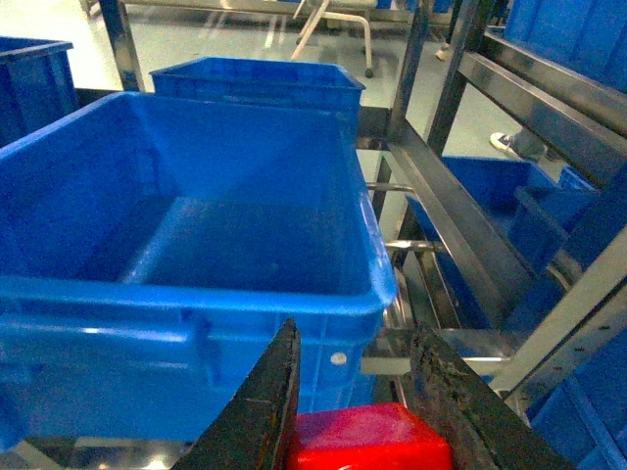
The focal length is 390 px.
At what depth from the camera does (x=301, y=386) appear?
25.2 centimetres

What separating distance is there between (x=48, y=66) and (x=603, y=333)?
1.09 m

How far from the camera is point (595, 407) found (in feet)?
1.75

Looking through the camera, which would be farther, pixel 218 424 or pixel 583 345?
pixel 583 345

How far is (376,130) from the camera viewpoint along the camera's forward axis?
1048 millimetres

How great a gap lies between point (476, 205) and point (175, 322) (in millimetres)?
520

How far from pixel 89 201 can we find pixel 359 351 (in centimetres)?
40.0

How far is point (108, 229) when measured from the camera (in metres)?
0.53

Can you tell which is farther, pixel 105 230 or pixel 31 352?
pixel 105 230

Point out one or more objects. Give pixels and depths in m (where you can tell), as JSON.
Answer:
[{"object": "red block", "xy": [367, 439], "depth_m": 0.076}, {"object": "shelf", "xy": [460, 216], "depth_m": 0.643}, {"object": "dark blue crate", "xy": [197, 295]}]

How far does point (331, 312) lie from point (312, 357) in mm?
44

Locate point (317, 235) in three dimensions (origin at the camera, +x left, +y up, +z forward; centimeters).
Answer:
(0.3, 1.2, 59.1)

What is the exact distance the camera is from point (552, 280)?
36.9cm

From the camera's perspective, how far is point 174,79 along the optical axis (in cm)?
58.8

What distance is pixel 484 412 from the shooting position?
6.8 cm

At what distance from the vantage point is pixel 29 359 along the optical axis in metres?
0.21

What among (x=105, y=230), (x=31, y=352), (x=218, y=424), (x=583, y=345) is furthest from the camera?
(x=105, y=230)

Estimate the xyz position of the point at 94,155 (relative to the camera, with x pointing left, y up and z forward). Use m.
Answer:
(0.276, 0.109, 0.478)
